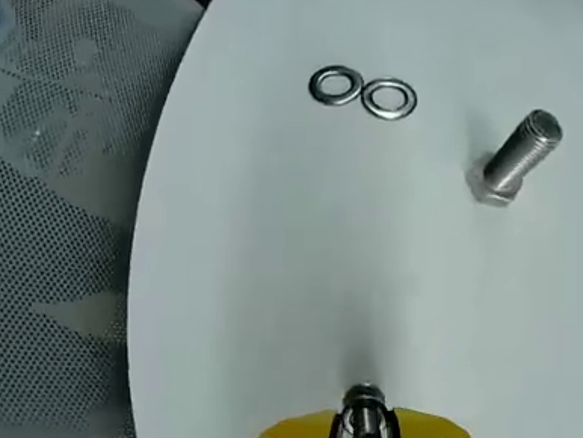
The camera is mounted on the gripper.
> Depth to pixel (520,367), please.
123 mm.
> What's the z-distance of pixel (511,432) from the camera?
112 mm.
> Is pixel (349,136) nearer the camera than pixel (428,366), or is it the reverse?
Pixel (428,366).
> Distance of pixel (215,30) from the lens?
252 mm.
